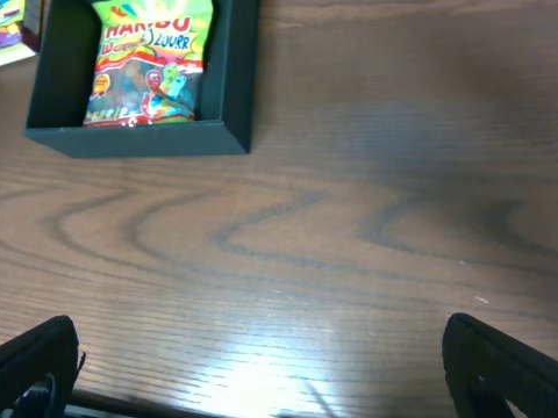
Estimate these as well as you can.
Question: how far behind point 434,311, depth-wise, is point 78,76?
Answer: Looks like 3.3 in.

Question: What's the extra depth of point 23,78 beyond point 342,119?
Answer: by 3.2 in

Question: What distance is point 152,228 from the camera at?
Answer: It's 14.6 in away.

Question: In this picture, how far from the camera is point 107,174?
Answer: Somewhere near 15.5 in.

Question: point 35,175 further than 30 in from cam
(Y/N)
Answer: N

